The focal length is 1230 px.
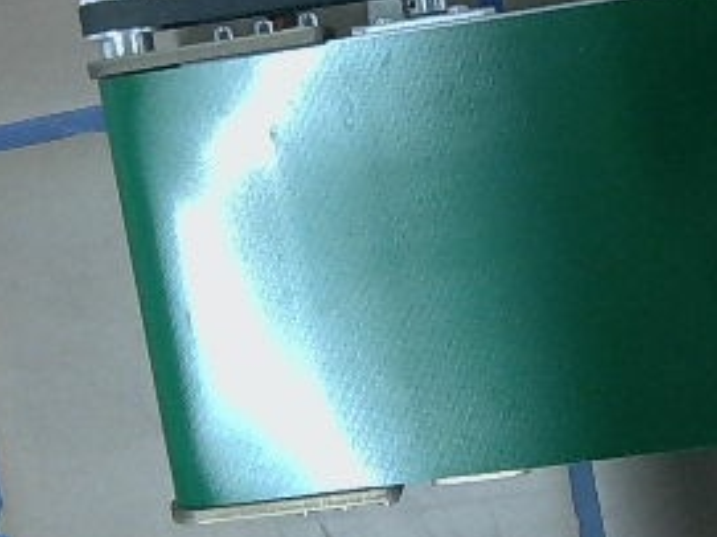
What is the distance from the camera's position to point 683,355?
39.3 cm

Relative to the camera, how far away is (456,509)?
1.611 ft

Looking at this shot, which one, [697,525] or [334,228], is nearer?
[334,228]

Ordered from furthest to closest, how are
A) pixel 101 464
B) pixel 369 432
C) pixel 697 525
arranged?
1. pixel 101 464
2. pixel 697 525
3. pixel 369 432

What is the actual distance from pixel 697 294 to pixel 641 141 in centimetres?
5.3

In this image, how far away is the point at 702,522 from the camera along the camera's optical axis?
1.561 feet

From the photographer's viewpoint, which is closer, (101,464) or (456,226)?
(456,226)

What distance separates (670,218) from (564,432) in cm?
7.9

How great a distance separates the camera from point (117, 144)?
16.35 inches

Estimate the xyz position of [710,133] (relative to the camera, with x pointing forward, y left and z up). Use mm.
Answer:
(382, -112, 43)

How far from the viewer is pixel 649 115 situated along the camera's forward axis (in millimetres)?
384

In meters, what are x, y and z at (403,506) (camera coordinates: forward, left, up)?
(0.494, -0.018, -0.095)

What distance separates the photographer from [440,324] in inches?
15.94

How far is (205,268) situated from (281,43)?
7.9 cm

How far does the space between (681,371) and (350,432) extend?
11.2cm

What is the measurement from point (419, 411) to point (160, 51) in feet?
0.479

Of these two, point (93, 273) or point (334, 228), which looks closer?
point (334, 228)

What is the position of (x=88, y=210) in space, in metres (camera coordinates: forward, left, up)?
(0.495, 0.106, 0.023)

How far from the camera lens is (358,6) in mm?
426

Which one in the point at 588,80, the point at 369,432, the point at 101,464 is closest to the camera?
the point at 588,80

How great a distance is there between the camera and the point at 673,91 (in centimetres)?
38.2

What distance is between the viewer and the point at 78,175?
1.618 ft

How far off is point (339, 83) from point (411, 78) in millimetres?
23
